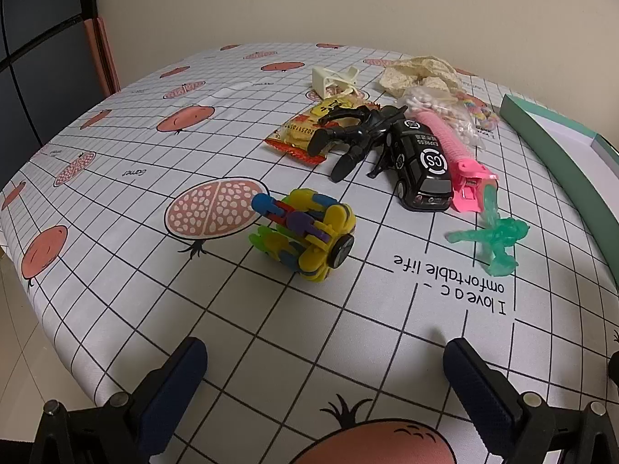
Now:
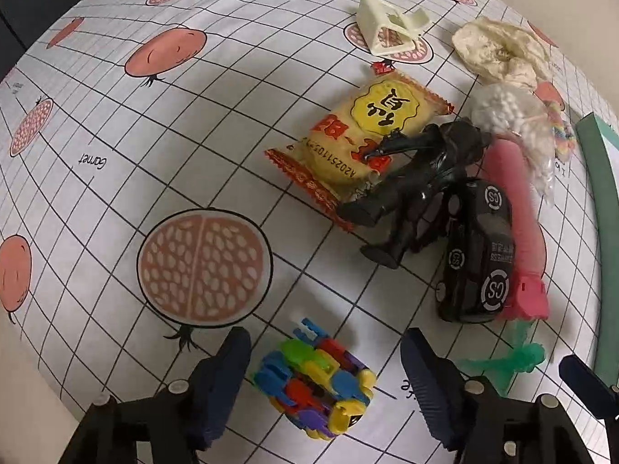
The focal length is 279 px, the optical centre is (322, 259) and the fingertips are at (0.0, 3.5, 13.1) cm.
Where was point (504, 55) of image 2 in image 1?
[419, 80]
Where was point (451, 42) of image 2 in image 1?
[381, 86]
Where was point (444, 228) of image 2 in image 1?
[390, 160]
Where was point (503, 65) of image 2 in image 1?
[418, 84]
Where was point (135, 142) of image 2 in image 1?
[168, 159]
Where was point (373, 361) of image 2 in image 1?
[360, 243]
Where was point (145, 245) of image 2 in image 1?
[173, 203]
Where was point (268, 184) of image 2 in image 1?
[265, 162]
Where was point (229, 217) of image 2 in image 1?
[238, 179]
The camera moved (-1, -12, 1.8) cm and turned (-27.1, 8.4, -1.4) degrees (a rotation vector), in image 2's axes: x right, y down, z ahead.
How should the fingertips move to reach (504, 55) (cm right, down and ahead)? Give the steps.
Same point in image 1: (419, 80)
Lens distortion: too large to triangulate
Depth ≈ 15.4 cm
Right of the camera ≈ 16.0 cm
Down from the camera ≈ -18.0 cm
Offset = (right, down, depth) − fingertips = (16.0, -18.0, 15.4) − (0.0, 3.5, 13.1) = (16.0, -21.5, 2.3) cm
Between the fingers? no
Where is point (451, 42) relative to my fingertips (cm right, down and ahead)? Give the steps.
Same point in image 1: (381, 86)
Lens distortion: too large to triangulate
Depth ≈ 15.9 cm
Right of the camera ≈ 10.7 cm
Down from the camera ≈ -18.0 cm
Offset = (right, down, depth) − fingertips = (10.7, -18.0, 15.9) − (0.0, 3.5, 13.1) = (10.7, -21.5, 2.8) cm
Between the fingers? no
